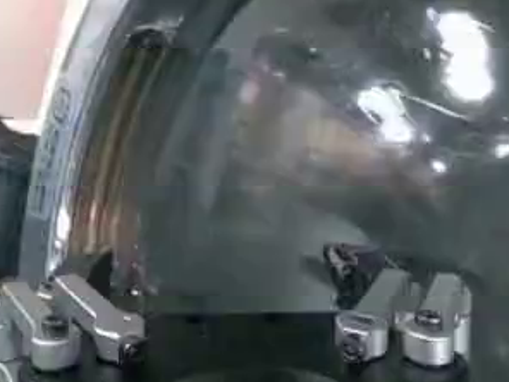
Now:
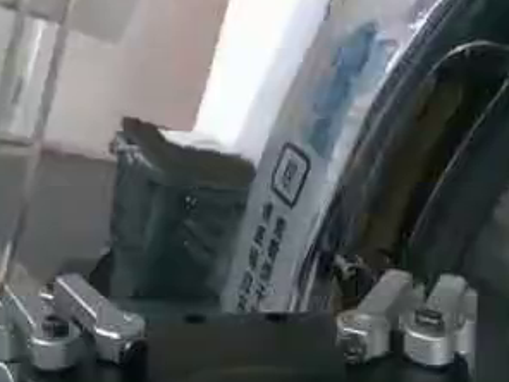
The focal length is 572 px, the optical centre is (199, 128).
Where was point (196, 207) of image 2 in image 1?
hidden
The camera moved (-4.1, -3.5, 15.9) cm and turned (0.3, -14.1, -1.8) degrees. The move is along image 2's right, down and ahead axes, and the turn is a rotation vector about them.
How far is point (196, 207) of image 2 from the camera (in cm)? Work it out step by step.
In image 1: hidden, so can't triangulate
Estimated depth ≈ 145.8 cm
